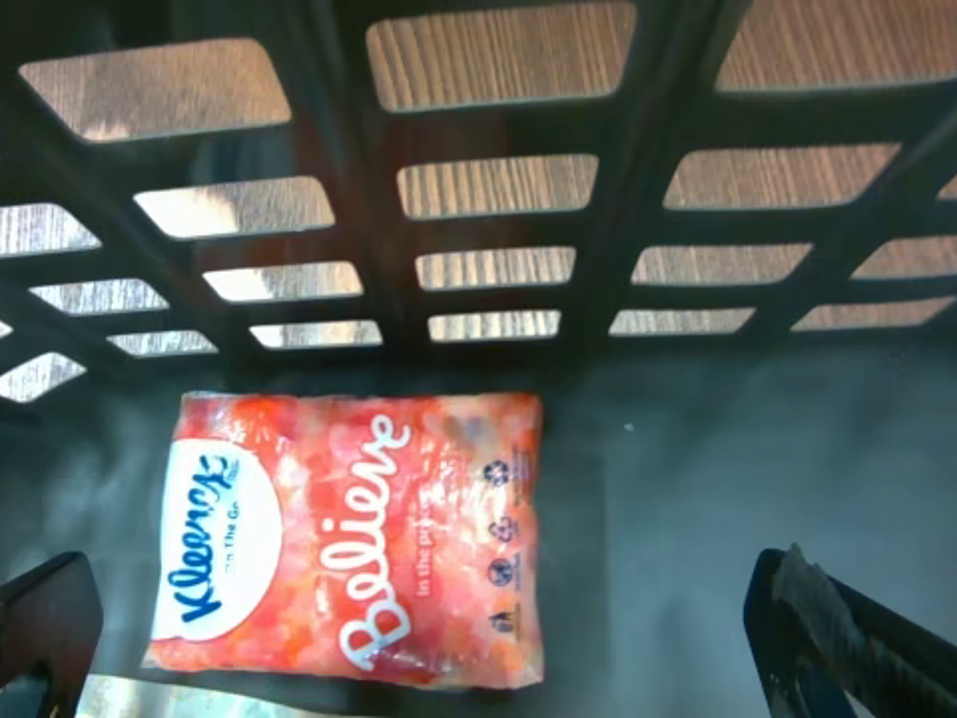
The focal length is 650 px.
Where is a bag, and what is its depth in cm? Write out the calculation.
Pixel: (347, 541)
Edges: (163, 539), (536, 541)
Span in pixels = sqrt((536 - 163)**2 + (541 - 539)**2) = 373 px
Real span ~ 6.8 cm
Distance = focal length * real span / span in pixels = 650 * 6.8 / 373 = 11.8 cm
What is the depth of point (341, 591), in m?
0.113
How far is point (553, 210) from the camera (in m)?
0.092
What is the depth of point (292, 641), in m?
0.112
